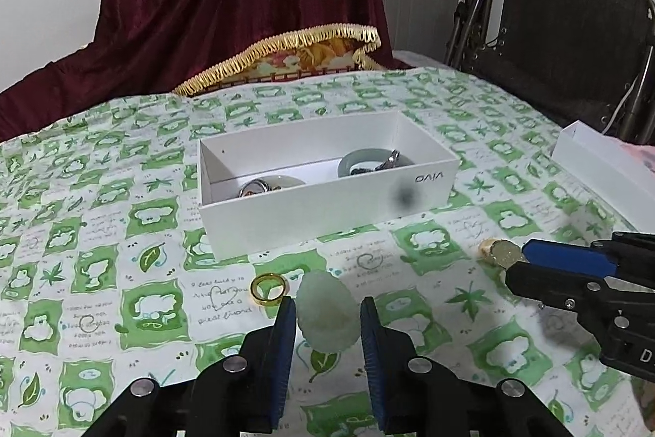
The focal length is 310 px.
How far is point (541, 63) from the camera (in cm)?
54.9
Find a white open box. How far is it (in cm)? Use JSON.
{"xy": [328, 208], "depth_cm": 20.0}
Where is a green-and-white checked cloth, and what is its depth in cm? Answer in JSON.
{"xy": [75, 238], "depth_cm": 19.8}
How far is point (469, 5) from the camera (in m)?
0.649
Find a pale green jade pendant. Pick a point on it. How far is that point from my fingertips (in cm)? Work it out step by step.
Where the fingertips would meet: pixel (327, 308), depth ≈ 13.1 cm
Pale green jade pendant: pixel (328, 312), depth ≈ 12.6 cm
Ahead = object depth - fingertip depth = 12.6 - 13.1 = -0.5 cm
Right of the fingertips ≈ 0.0 cm
Down from the fingertips ≈ 0.0 cm
Total distance = √(ahead² + right² + down²) = √((-0.5)² + 0.0² + 0.0²) = 0.5 cm
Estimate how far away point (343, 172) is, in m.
0.261
